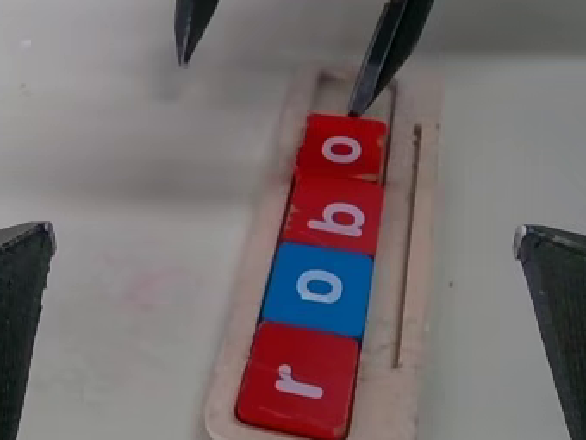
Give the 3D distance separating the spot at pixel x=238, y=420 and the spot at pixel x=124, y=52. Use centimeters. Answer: The Euclidean distance from the spot at pixel x=238, y=420 to the spot at pixel x=124, y=52 measures 17.3 cm.
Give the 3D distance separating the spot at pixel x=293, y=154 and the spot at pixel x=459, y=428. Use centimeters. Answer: The Euclidean distance from the spot at pixel x=293, y=154 to the spot at pixel x=459, y=428 measures 11.2 cm.
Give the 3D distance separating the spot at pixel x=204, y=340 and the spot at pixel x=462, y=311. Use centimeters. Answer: The Euclidean distance from the spot at pixel x=204, y=340 to the spot at pixel x=462, y=311 measures 8.3 cm.
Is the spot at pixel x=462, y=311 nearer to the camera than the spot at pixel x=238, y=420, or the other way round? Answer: Measured from the camera, the closer of the spot at pixel x=238, y=420 and the spot at pixel x=462, y=311 is the spot at pixel x=238, y=420.
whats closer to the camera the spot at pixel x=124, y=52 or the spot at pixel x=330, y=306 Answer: Of the spot at pixel x=124, y=52 and the spot at pixel x=330, y=306, the lower depth value goes to the spot at pixel x=330, y=306.
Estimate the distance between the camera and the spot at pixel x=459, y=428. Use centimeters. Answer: Along the camera's viewing axis, the spot at pixel x=459, y=428 is 20.0 cm out.
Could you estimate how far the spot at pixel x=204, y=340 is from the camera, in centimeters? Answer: The scene depth at the spot at pixel x=204, y=340 is 21.2 cm.
